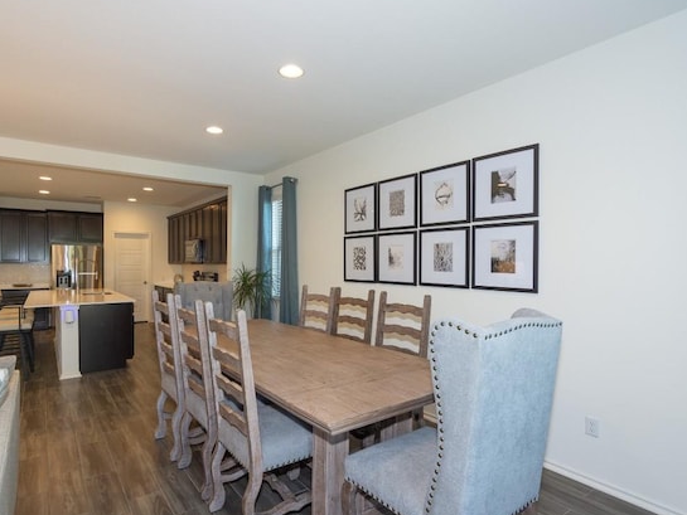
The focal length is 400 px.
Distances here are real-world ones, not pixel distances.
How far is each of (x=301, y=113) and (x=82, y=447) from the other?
9.42 ft

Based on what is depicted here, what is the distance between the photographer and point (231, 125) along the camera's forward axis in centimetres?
342

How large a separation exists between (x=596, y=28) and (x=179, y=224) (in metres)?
7.00

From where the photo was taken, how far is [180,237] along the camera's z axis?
7.43 meters

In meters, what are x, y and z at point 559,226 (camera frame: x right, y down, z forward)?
(1.27, -0.19, 2.43)

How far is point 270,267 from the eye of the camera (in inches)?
195

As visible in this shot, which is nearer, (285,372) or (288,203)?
(285,372)

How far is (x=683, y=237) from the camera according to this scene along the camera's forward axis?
2001 mm

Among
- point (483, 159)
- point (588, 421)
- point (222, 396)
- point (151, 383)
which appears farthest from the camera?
point (151, 383)

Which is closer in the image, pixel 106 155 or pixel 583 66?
pixel 583 66

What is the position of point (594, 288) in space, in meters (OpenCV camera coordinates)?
(1.39, 0.18, 2.30)

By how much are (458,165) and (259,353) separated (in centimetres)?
192

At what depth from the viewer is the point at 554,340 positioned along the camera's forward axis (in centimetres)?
137

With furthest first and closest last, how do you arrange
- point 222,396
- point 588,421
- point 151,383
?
point 151,383
point 588,421
point 222,396

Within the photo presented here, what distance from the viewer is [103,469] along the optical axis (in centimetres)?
232

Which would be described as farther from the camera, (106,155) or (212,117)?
(106,155)

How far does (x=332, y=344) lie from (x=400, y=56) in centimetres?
178

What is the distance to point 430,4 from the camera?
6.16ft

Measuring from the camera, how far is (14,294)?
21.9 ft

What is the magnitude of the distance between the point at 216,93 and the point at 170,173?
2204mm

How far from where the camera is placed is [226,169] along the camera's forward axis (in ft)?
16.3

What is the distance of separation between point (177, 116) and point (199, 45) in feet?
3.84

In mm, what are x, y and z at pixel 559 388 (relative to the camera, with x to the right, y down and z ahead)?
(1270, 776, 2437)
